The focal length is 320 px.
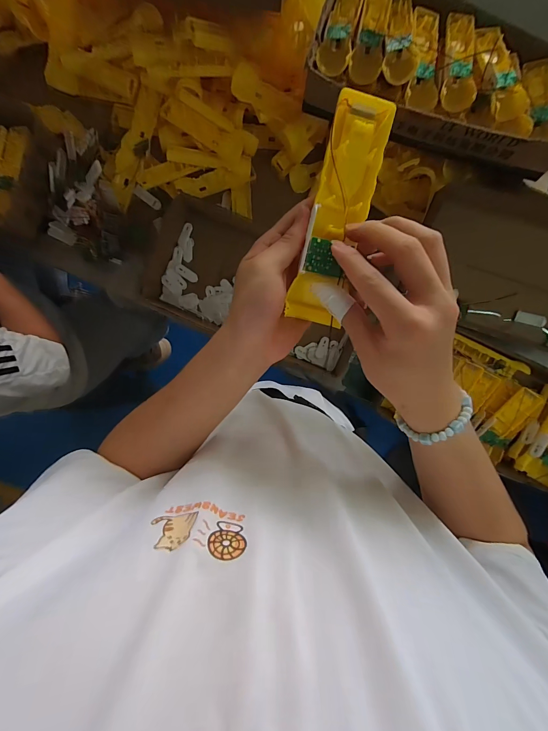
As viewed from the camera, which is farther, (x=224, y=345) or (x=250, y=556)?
(x=224, y=345)

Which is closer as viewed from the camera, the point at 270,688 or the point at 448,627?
the point at 270,688

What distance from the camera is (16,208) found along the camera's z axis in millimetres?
603

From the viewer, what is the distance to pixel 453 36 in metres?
0.507

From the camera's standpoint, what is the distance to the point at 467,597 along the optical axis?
0.721ft

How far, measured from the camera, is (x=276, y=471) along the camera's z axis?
0.291 metres

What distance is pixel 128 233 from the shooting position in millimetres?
659

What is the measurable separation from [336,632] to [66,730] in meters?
0.120

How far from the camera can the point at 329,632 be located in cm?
16.5

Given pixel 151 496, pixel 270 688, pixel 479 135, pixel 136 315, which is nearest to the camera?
pixel 270 688

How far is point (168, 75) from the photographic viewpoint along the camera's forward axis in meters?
0.581

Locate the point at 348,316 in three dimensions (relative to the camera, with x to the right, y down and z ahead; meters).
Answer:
(0.056, -0.037, 0.238)

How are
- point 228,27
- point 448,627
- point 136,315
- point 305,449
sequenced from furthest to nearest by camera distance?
point 136,315 > point 228,27 > point 305,449 > point 448,627

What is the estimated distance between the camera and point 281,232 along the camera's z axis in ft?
0.816

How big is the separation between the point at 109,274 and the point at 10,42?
502 millimetres

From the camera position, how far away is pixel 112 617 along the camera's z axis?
0.154 meters

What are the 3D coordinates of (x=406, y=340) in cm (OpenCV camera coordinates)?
(8.4, -1.6, 20.1)

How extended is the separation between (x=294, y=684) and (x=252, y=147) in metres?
0.757

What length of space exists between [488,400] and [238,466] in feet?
1.746

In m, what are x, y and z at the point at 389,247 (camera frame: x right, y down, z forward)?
(0.076, -0.077, 0.207)

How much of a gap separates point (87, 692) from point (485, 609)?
0.240 m

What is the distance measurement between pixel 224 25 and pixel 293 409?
0.673m

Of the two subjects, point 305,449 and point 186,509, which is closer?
point 186,509
